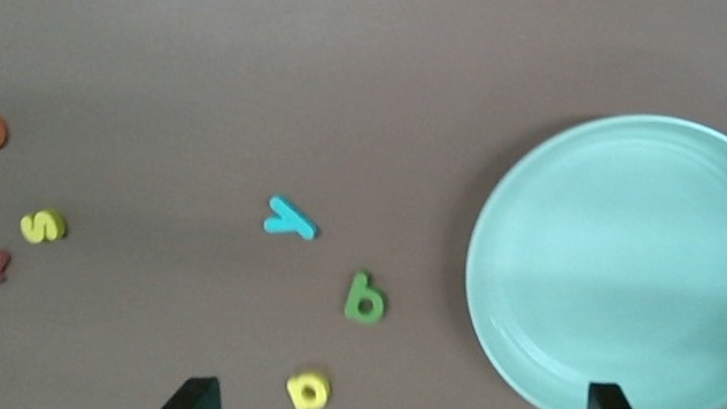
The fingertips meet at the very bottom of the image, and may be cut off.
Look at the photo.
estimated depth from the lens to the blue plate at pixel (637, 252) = 38.6 cm
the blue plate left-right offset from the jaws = 12.9 cm right
